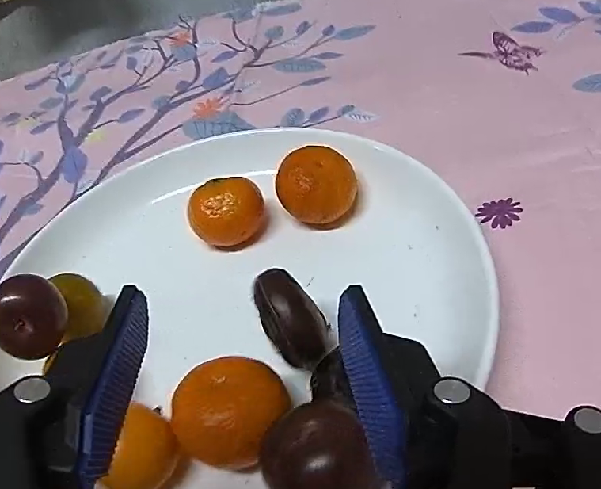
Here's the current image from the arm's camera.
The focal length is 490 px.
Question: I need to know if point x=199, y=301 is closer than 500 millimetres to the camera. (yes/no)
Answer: yes

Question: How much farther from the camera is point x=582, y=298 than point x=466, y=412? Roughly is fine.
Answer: 126 millimetres

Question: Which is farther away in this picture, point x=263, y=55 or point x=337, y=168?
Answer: point x=263, y=55

